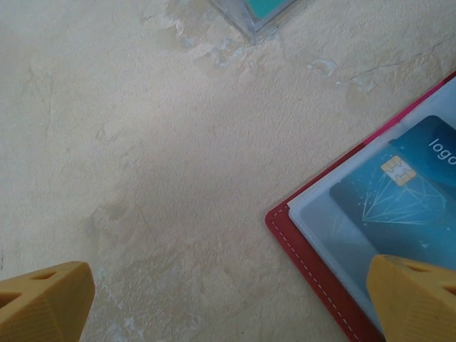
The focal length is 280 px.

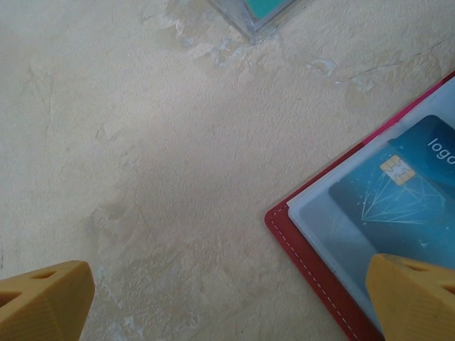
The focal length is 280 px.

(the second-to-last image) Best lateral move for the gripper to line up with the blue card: right.
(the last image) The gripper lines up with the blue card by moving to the right.
